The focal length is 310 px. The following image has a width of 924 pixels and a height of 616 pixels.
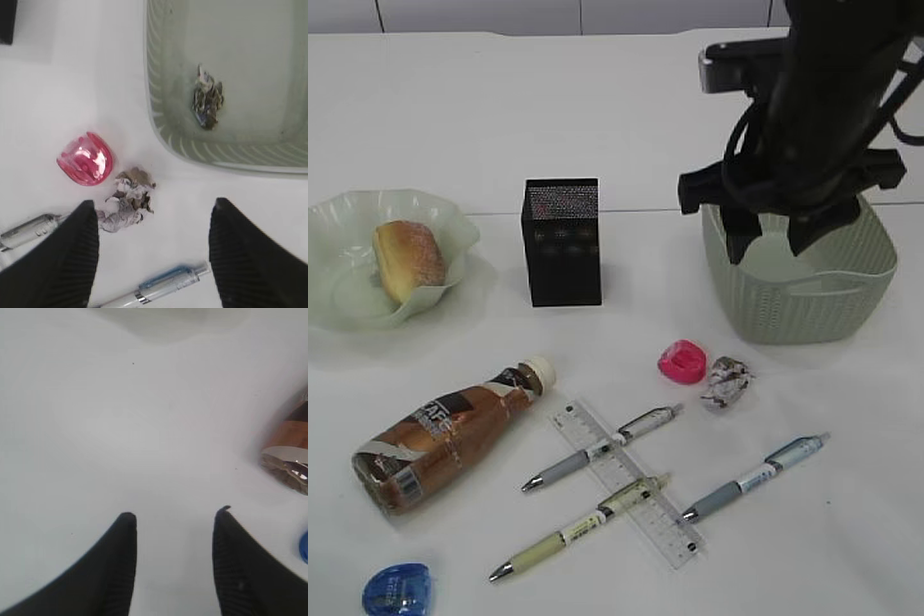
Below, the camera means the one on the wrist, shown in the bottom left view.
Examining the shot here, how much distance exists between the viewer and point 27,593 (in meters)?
0.291

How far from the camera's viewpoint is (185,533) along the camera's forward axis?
287 mm

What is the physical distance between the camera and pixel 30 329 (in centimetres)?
29.9

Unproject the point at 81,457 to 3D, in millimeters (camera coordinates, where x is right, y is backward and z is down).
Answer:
(-66, -293, -5)

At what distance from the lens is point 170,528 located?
0.943 ft

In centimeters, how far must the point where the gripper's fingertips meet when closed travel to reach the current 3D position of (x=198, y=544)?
17.4

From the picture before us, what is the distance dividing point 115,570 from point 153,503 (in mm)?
204

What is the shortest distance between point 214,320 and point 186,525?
0.193 metres

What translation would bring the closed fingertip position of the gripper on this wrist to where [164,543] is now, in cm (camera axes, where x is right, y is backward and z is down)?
(0.1, -16.6, 4.5)

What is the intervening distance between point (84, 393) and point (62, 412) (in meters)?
0.026

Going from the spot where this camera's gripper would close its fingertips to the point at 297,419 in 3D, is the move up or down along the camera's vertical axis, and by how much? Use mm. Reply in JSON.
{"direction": "up", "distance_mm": 61}

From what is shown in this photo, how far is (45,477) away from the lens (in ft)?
0.962

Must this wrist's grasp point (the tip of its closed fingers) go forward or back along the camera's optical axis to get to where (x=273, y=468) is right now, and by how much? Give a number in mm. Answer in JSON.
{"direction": "forward", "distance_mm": 140}

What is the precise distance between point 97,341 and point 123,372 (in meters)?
0.037

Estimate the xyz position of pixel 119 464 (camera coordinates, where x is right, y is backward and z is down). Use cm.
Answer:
(-3.1, -29.1, 0.3)

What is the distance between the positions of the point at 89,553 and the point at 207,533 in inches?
8.27

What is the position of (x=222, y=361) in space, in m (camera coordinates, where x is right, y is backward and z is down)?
(0.064, -0.291, -0.095)

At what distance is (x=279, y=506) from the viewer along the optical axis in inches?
11.20

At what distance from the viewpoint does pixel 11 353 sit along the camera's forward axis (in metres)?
0.299

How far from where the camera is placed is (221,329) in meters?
0.293

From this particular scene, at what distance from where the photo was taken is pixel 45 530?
0.292 meters

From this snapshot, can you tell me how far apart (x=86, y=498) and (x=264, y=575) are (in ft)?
0.761
